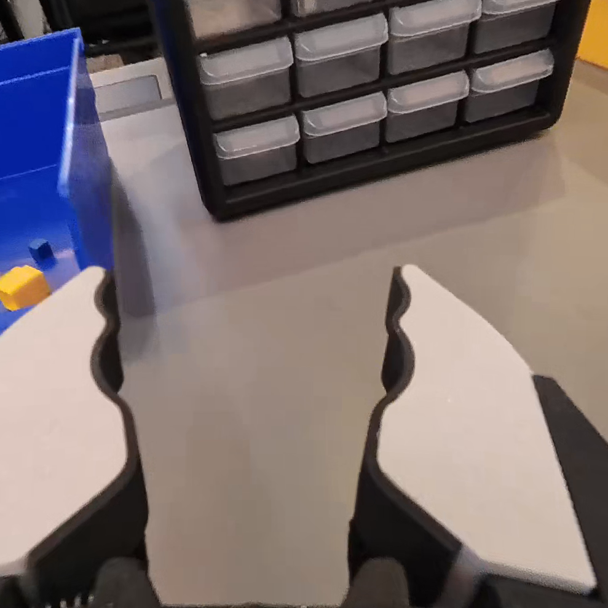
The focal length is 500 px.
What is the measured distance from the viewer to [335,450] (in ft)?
0.69

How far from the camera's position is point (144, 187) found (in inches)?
15.47

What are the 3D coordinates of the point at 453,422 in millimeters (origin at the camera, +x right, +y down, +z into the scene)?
(23, 19, 82)

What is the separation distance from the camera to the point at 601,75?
0.46 m

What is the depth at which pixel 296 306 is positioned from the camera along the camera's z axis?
27.7cm

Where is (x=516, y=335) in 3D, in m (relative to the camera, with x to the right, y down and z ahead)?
(0.099, 0.015, 0.251)

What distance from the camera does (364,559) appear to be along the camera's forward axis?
0.590 feet

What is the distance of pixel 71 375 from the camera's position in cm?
8.5

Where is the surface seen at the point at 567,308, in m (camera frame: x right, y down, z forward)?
(0.127, 0.003, 0.260)

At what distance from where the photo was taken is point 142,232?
346 mm

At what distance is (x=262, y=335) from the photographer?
0.26 metres

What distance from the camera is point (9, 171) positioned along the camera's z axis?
1.392ft
